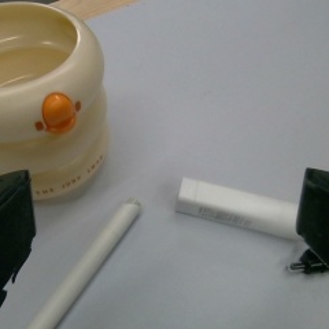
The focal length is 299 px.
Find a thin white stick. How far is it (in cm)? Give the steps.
Position in the image: (91, 263)
Opposite edges: (78, 262), (96, 275)
Apparent size = √((96 - 78)² + (275 - 262)²) = 22 px
True size ≈ 1.4 cm
Distance = focal length × true size / apparent size = 299 × 1.4 / 22 = 19.0 cm
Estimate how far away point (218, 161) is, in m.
0.243
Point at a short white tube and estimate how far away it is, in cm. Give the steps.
Position in the image: (237, 207)
Opposite edges: (235, 226), (244, 192)
Apparent size = √((244 - 235)² + (226 - 192)²) = 35 px
True size ≈ 2.5 cm
Distance = focal length × true size / apparent size = 299 × 2.5 / 35 = 21.4 cm
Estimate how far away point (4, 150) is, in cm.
15.7
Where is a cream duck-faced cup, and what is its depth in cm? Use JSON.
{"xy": [14, 96], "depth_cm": 14.0}
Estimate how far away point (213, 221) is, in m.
0.213
